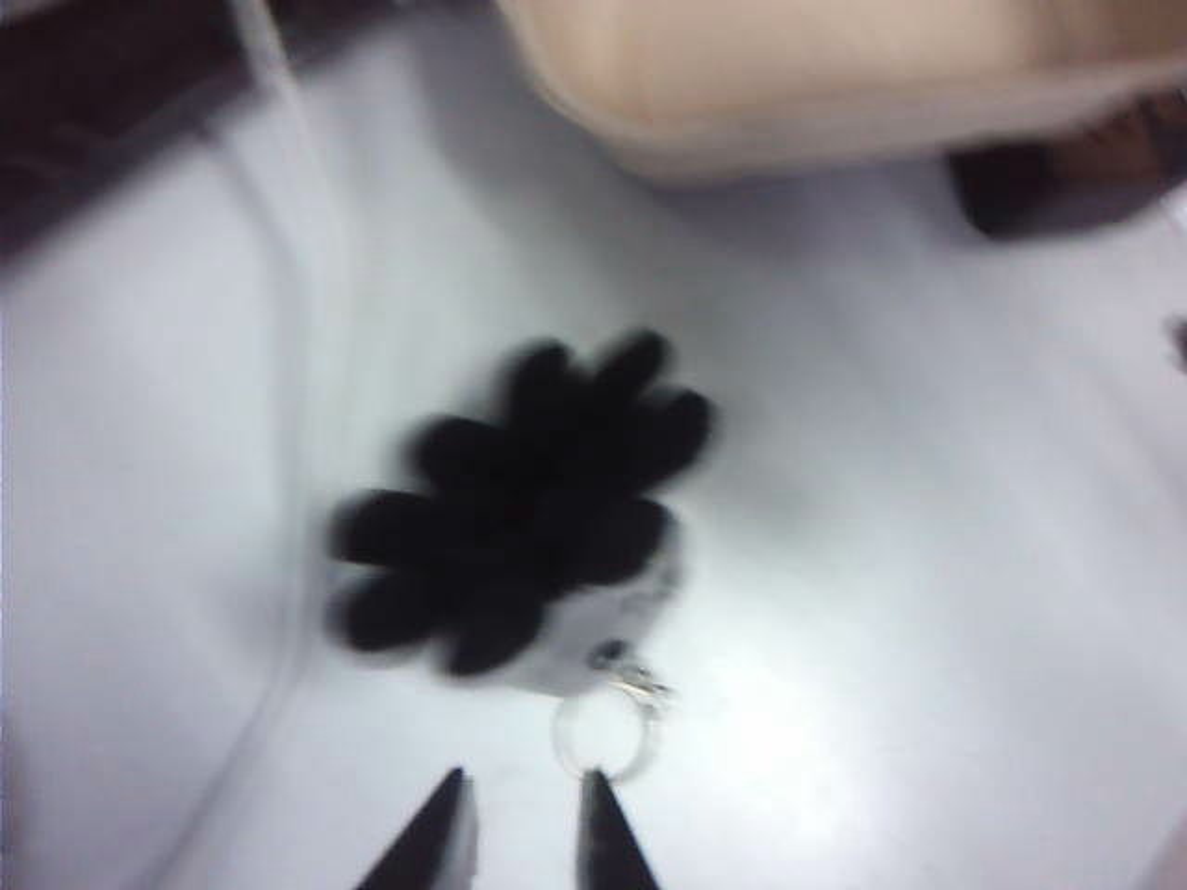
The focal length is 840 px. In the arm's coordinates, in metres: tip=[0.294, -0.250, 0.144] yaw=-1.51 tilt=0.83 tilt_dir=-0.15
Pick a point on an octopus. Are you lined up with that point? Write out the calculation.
Octopus: at (529, 503)
Going straight down, the gripper lands at: (457, 739)
Offset right in the image ~ 0.008 m
Offset up in the image ~ 0.049 m
Image right, in the arm's axes = (cos(yaw), sin(yaw)) = (cos(-1.51), sin(-1.51)) = (0.061, -0.998)
Image up, in the arm's axes = (-sin(yaw), cos(yaw)) = (0.998, 0.061)
Move = offset right * image right + offset up * image up = 0.008 * (0.061, -0.998) + 0.049 * (0.998, 0.061) = (0.049, -0.005) m
Goal = tip + move = (0.294, -0.250) + (0.049, -0.005) = (0.343, -0.255) m
Length of the move = sqrt(0.049**2 + (-0.005)**2) = 0.049 m
Lined up (within 0.02 m)? 0.049 >= 0.02, so no
